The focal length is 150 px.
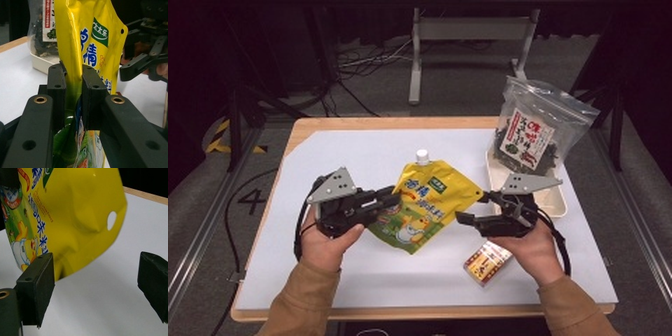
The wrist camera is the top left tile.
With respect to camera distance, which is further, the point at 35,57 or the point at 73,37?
the point at 35,57

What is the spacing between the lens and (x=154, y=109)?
0.41m

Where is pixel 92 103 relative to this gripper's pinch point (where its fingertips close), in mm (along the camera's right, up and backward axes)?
(17, -15, 21)

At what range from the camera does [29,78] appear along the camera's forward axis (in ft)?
1.33

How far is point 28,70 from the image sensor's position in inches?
16.97

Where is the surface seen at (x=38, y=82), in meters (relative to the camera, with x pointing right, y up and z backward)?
(-0.124, 0.003, -0.397)

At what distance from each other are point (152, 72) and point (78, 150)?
223 millimetres

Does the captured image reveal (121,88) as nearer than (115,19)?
No

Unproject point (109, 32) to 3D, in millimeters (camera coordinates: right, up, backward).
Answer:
(24, 50, -152)

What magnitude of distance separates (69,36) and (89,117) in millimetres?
53

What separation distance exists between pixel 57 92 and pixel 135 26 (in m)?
0.23

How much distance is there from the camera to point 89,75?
0.10 m

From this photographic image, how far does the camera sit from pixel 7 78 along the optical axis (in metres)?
0.39

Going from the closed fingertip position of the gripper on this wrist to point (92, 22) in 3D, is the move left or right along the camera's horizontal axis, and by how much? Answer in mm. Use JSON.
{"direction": "right", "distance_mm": 18}

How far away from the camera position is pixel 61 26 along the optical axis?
0.10m

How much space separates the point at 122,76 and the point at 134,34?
0.295 ft

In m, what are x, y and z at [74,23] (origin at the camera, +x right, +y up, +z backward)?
(-0.007, 0.039, -0.098)

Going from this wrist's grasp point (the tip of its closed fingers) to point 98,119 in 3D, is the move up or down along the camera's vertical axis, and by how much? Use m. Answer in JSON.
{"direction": "down", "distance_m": 0.025}

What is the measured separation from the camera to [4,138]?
0.06 metres

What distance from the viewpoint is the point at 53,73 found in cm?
9.8

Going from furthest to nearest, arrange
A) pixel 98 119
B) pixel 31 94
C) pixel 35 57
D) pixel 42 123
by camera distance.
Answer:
pixel 35 57 > pixel 31 94 > pixel 98 119 > pixel 42 123

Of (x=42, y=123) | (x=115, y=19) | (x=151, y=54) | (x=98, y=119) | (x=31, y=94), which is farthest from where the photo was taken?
(x=31, y=94)

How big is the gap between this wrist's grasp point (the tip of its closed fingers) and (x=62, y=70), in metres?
0.007

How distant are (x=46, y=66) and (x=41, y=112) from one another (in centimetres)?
35.9

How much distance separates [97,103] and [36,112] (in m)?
0.04

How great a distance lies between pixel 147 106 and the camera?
418 millimetres

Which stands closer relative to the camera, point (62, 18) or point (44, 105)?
point (44, 105)
